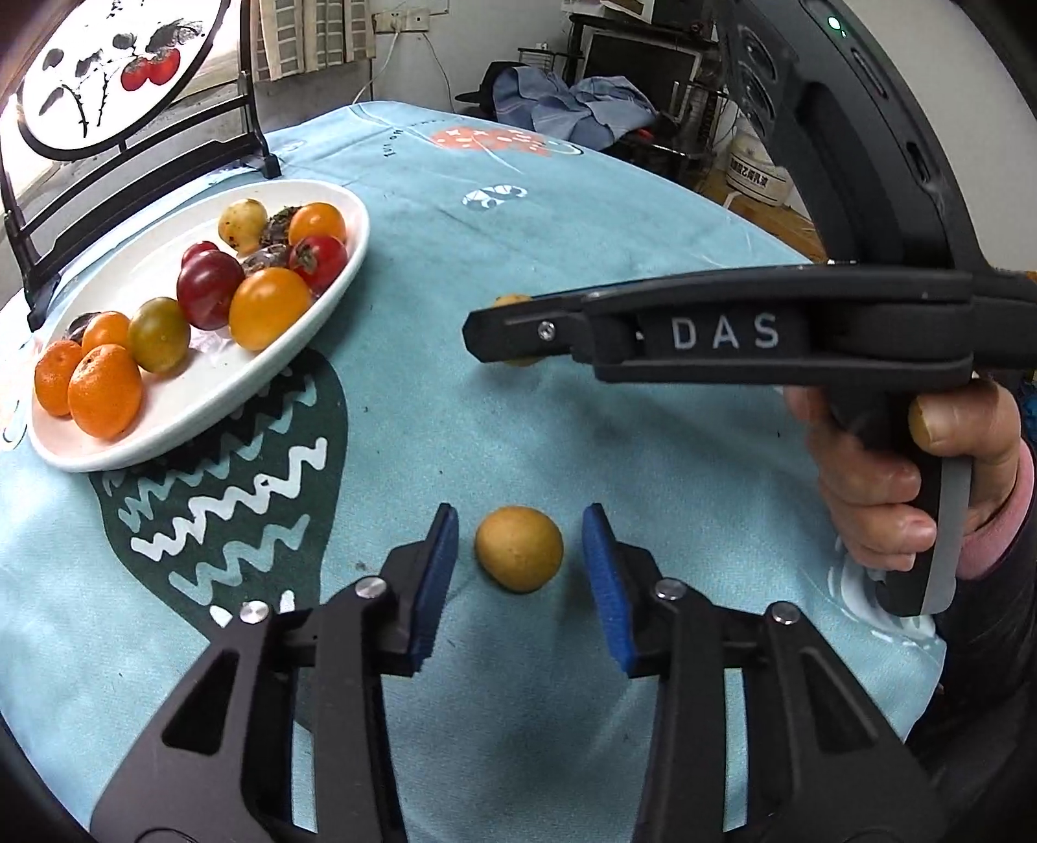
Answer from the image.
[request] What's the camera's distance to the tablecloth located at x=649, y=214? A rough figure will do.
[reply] 29 centimetres
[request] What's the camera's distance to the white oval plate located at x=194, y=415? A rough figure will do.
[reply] 11 centimetres
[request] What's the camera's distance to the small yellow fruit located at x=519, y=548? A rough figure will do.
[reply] 11 centimetres
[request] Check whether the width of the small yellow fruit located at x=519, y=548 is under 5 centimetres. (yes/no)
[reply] Yes
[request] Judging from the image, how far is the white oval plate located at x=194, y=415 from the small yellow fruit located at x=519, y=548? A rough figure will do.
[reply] 12 centimetres
